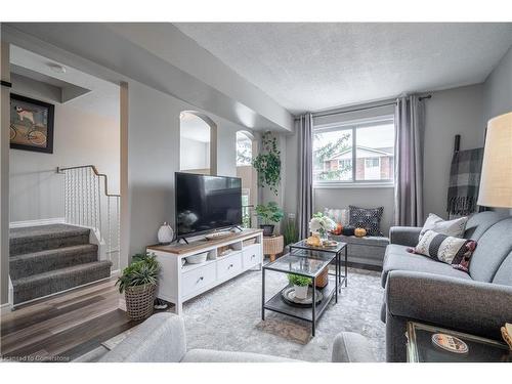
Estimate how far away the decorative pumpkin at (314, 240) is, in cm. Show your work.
Edges: (306, 240), (322, 240)
Actual size ~ 17.3 cm
Size in the image = 322 - 306 = 16 px
Focal length ~ 230 px
Depth = focal length * actual size / size in the image = 230 * 17.3 / 16 = 248.7 cm
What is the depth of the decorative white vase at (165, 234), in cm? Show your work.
Edges: (165, 222), (165, 243)
Actual size ~ 21.3 cm
Size in the image = 243 - 222 = 21 px
Depth = focal length * actual size / size in the image = 230 * 21.3 / 21 = 233.3 cm
